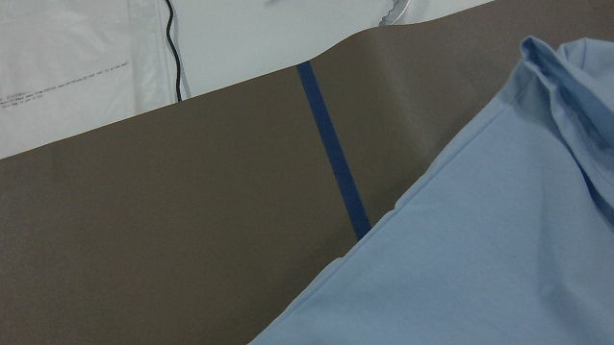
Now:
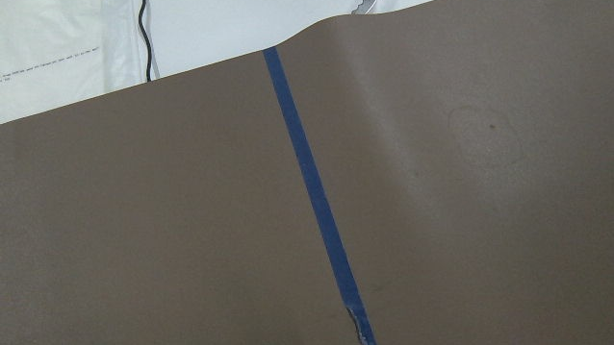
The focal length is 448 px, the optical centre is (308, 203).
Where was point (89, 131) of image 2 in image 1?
[125, 152]
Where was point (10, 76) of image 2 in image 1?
[42, 93]
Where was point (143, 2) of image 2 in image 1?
[171, 15]
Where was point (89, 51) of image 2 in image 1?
[119, 66]
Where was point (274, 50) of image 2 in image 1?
[308, 65]
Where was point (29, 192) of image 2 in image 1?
[68, 216]
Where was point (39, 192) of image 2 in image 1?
[78, 216]
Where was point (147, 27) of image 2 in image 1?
[175, 40]
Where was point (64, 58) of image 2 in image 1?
[95, 73]
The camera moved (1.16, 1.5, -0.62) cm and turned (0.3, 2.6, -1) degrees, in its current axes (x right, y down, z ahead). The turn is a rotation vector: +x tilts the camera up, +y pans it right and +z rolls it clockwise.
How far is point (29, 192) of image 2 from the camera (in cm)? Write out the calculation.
Match in image 1: (68, 216)
Lens distortion: small
Without the rotation = (68, 216) rotated by (-0.3, -2.6, 1) degrees = (41, 214)
Disparity in y = 214 - 192 = 22 px
Pixels from centre = 214 - 203 = 11 px
Depth = (focal length * move down - pixels from centre * move ahead) / disparity = (448 * 1.5 - 11 * (-0.62)) / 22 = (672 - (-6.82)) / 22 = 678.82 / 22 = 30.9 cm
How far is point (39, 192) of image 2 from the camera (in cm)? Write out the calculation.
Match in image 1: (78, 216)
Lens distortion: small
Without the rotation = (78, 216) rotated by (-0.3, -2.6, 1) degrees = (51, 214)
Disparity in y = 214 - 192 = 22 px
Pixels from centre = 214 - 203 = 11 px
Depth = (focal length * move down - pixels from centre * move ahead) / disparity = (448 * 1.5 - 11 * (-0.62)) / 22 = (672 - (-6.82)) / 22 = 678.82 / 22 = 30.9 cm
